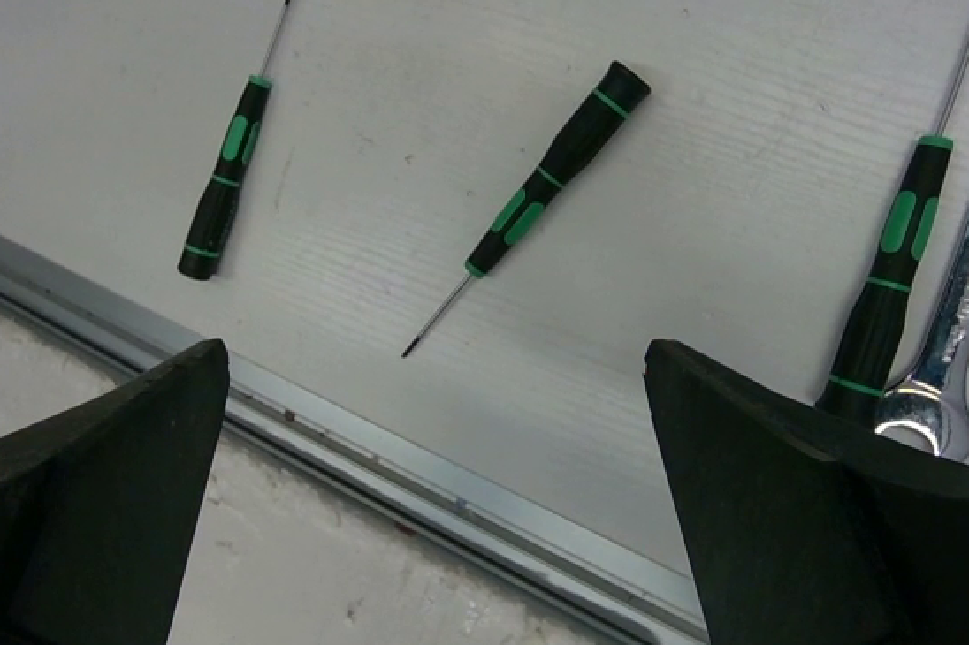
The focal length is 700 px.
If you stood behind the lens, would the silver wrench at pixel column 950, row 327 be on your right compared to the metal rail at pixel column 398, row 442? yes
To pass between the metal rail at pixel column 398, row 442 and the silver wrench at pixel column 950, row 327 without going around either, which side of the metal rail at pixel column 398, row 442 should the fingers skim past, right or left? right
